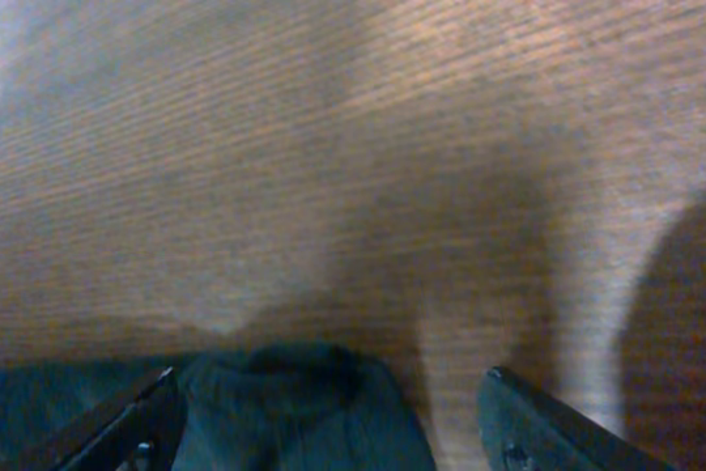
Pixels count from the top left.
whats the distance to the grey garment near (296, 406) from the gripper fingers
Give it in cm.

around 2.0 cm

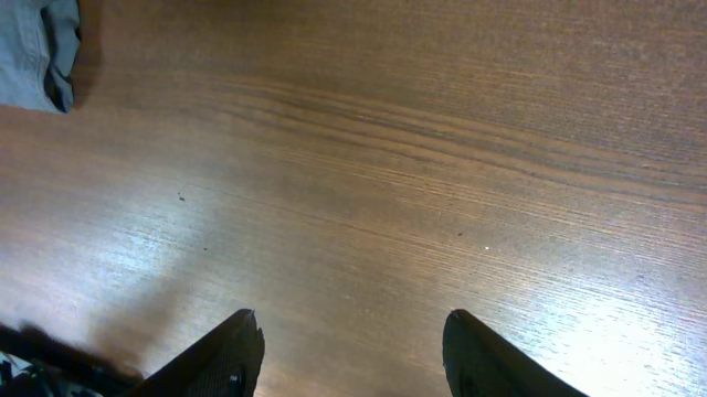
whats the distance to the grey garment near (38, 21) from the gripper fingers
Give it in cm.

around 40.0 cm

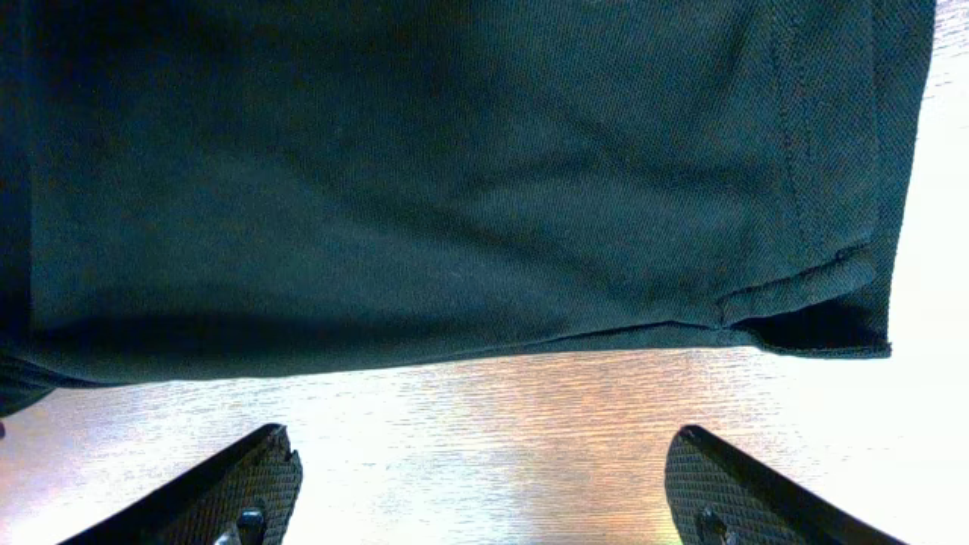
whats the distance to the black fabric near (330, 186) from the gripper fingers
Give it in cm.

around 11.5 cm

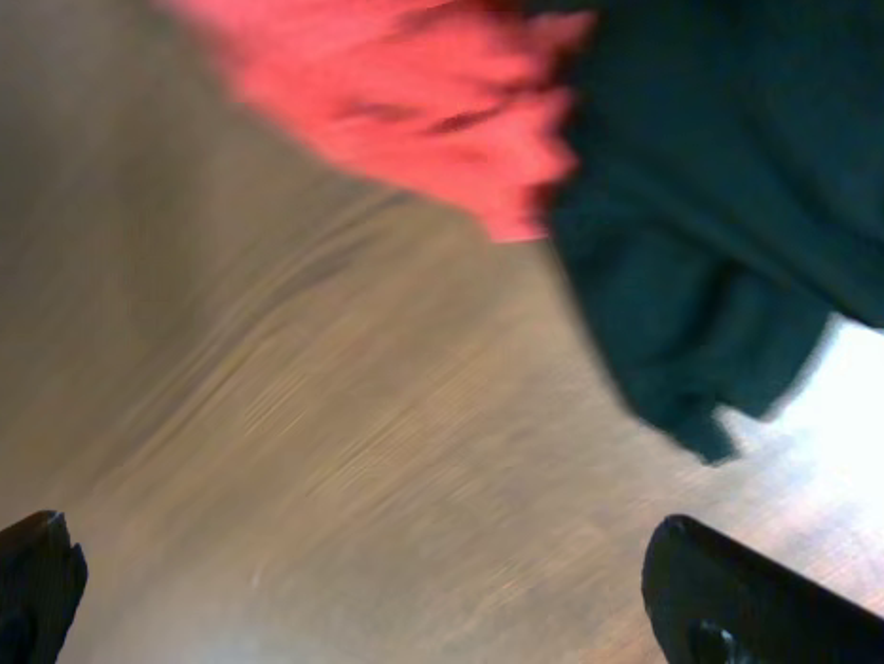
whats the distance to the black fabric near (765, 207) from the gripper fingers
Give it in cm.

around 24.4 cm

